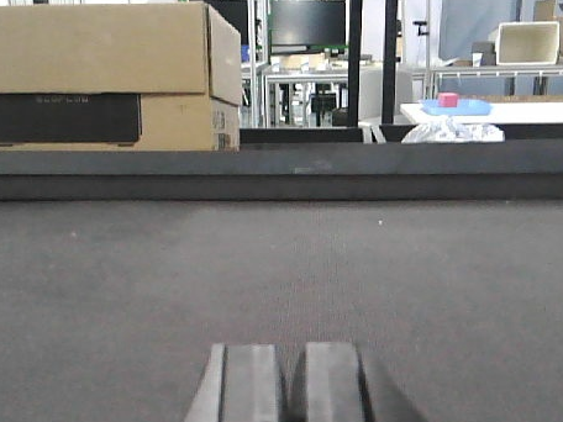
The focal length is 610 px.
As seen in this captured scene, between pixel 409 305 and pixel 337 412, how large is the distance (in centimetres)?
48.1

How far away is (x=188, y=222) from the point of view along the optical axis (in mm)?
830

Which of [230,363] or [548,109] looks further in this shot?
[548,109]

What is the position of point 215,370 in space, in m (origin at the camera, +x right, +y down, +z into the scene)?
(-0.011, 0.028, 0.107)

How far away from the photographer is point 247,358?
109 mm

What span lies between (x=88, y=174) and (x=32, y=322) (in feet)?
1.433

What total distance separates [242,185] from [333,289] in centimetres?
36.6

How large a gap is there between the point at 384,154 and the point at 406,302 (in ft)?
1.210

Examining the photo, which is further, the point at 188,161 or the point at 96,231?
the point at 188,161

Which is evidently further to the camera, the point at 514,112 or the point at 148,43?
the point at 514,112

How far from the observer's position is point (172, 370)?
460mm

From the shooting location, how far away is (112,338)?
514mm

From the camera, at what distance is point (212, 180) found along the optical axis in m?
0.933

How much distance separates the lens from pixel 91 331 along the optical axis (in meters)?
0.528

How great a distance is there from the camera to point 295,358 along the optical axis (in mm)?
477

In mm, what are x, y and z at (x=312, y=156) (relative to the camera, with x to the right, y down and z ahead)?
(47, -81, 914)

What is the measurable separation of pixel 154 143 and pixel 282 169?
0.659 ft

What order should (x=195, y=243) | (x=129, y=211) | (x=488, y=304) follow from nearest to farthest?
(x=488, y=304) → (x=195, y=243) → (x=129, y=211)

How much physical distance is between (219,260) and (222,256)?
1.8cm

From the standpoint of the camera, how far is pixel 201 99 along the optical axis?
0.931 metres

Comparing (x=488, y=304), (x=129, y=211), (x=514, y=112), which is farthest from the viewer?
(x=514, y=112)

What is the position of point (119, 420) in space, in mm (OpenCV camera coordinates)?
(-105, 136, 402)

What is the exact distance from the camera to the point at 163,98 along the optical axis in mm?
933
